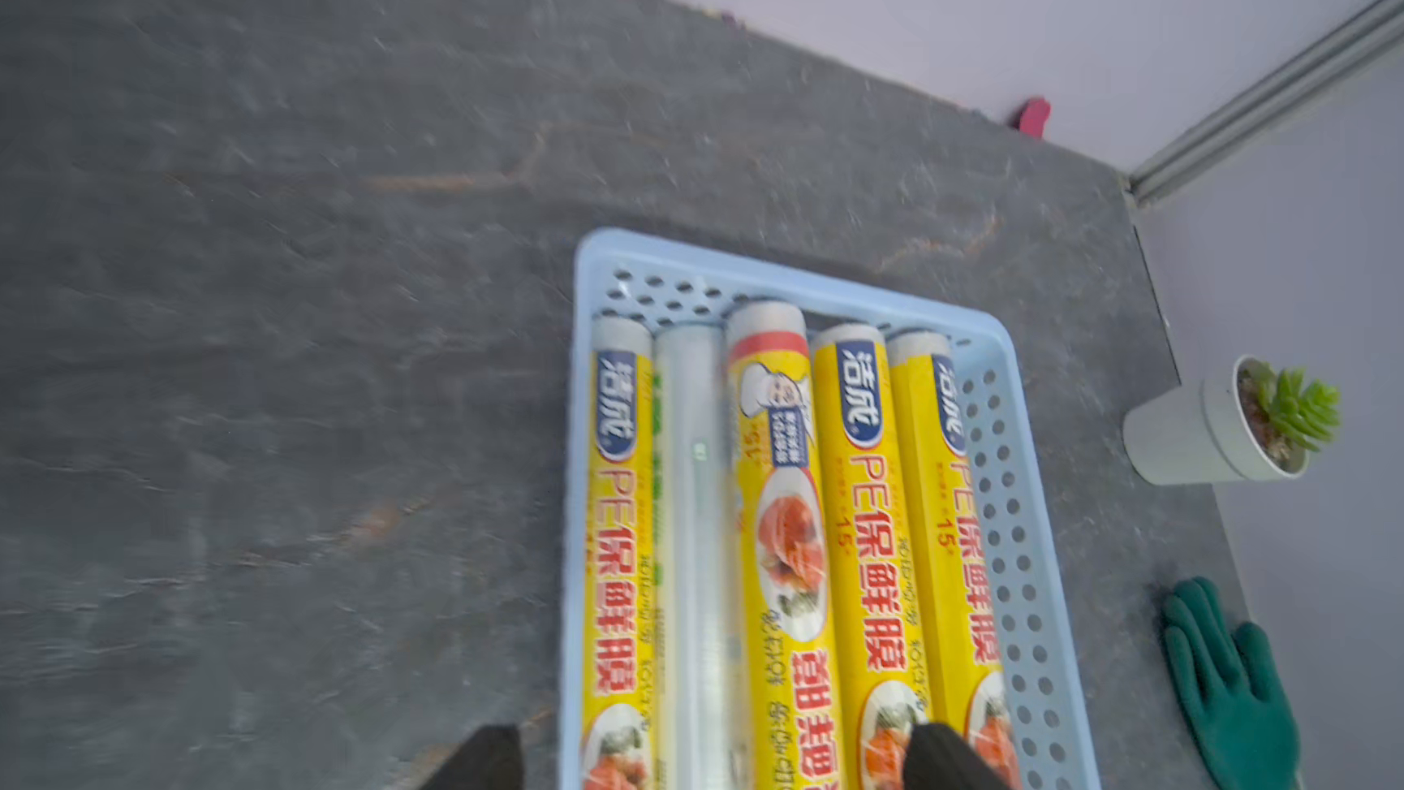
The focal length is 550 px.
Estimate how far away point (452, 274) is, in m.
0.288
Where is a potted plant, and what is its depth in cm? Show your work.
Pixel: (1244, 425)
Endpoints: (1229, 372), (1233, 479)
Apparent size = √((1233 − 1229)² + (479 − 372)²) = 107 px
Physical size ≈ 7.6 cm
Depth = focal length × physical size ÷ apparent size = 550 × 7.6 ÷ 107 = 39.1 cm
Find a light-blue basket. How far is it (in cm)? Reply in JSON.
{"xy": [665, 282], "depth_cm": 25.8}
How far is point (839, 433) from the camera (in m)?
0.265
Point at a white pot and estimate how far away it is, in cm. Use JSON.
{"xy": [1190, 442], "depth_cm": 43.1}
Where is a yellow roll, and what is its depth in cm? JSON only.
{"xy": [882, 651], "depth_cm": 23.8}
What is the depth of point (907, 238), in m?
0.438
